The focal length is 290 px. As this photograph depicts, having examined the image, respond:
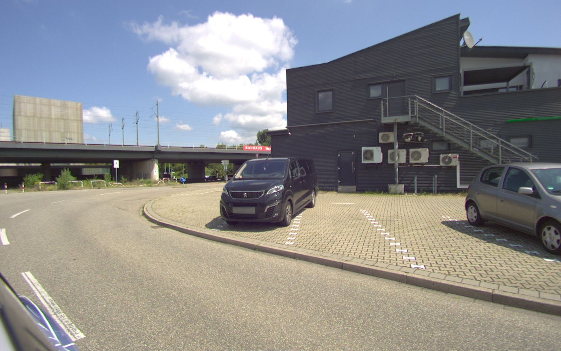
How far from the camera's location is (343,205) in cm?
1099

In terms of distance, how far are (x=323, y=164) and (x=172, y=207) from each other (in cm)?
882

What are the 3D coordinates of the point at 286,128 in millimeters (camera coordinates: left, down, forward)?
(-651, -2686, 17672)

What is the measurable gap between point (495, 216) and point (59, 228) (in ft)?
37.5

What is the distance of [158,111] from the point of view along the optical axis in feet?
177

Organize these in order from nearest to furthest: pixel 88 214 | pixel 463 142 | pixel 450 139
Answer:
pixel 88 214
pixel 463 142
pixel 450 139

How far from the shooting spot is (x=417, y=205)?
1069cm

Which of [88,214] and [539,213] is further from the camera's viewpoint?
[88,214]

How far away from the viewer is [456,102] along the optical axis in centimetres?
1452

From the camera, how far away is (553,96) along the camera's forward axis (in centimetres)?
1319

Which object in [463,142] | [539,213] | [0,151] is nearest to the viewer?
[539,213]

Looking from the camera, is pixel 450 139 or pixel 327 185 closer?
pixel 450 139

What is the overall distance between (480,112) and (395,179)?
16.5ft

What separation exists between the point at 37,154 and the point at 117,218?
156ft

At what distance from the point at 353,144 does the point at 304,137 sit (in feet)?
9.61

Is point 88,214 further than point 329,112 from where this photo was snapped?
No

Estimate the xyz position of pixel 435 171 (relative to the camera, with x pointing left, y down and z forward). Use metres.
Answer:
(-8.15, -0.14, 14.95)

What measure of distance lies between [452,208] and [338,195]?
5.50 meters

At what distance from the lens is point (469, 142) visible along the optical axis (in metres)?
13.3

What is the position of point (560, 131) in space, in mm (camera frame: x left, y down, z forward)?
(-12817, -1880, 13124)

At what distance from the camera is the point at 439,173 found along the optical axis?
48.7 ft

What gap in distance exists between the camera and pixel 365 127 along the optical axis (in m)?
16.2

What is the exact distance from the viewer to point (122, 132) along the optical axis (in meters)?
68.6
